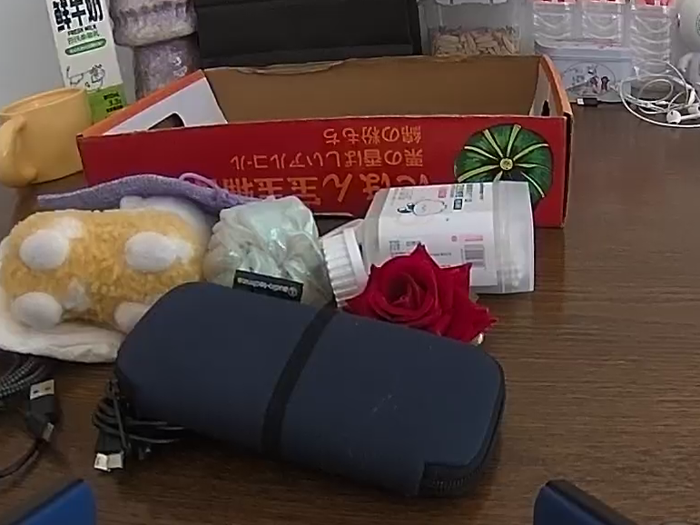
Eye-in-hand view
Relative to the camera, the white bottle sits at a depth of 31.0 centimetres.
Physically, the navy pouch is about 13.9 centimetres in length.
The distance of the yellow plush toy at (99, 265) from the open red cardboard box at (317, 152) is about 16.0 centimetres.
